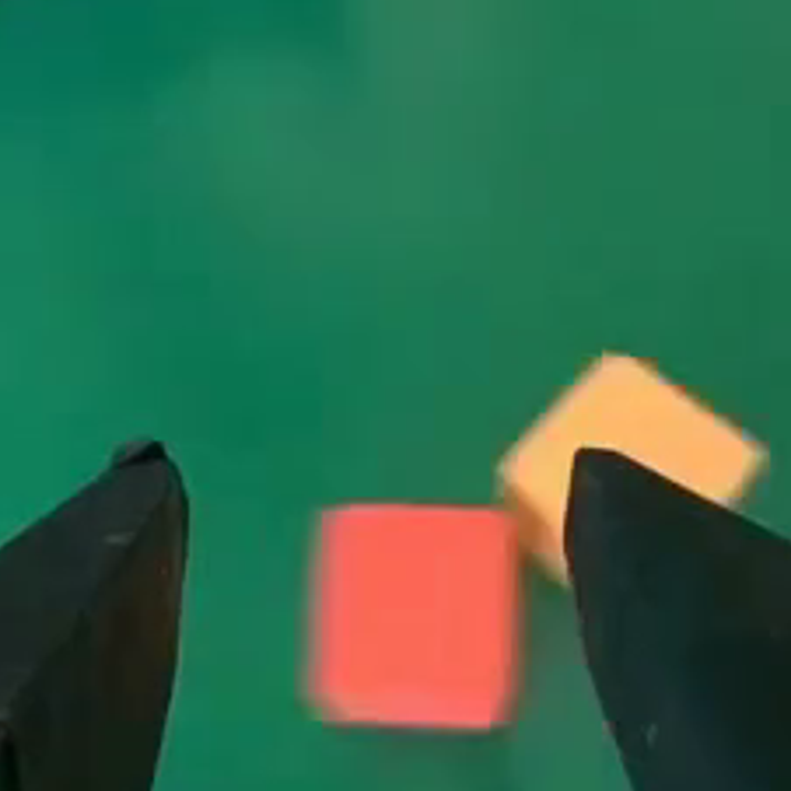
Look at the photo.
[request] If a spotlight crossed the photo starting at the right edge, would it light the pale tan block seen at (621, 411) before or after lighting the centre?
[reply] before
[request] If the box drawn around the red cube seen at (411, 670) is expanded until it covers the pale tan block seen at (621, 411) too, which vertical edge of the box stays where it was, the right or left one?
[reply] left
[request] If you scatter-plot the objects' pixel coordinates on matplotlib's default y-up axes without inverting them, which of the pale tan block seen at (621, 411) or the red cube seen at (411, 670) is plotted lower?
[reply] the pale tan block
